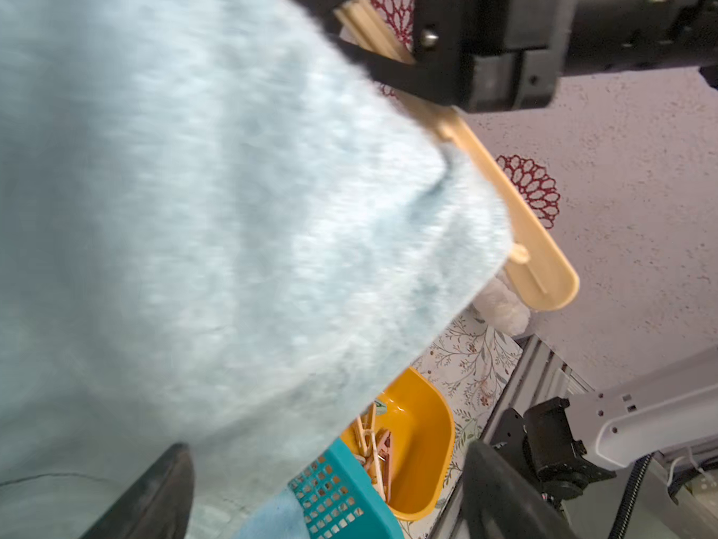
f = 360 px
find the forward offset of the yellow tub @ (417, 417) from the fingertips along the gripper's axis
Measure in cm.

27.8 cm.

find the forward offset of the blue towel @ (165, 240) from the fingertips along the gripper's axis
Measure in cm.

0.7 cm.

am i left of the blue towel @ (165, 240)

No.

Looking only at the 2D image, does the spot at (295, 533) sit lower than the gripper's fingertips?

Yes.

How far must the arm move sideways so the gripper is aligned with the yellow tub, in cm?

11.3 cm to the right.

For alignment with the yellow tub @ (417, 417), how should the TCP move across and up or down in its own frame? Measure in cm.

11.3 cm to the right, 31.1 cm down.

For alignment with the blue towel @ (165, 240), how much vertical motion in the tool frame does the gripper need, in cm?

5.7 cm up.

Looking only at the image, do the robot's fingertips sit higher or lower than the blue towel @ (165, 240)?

Lower.

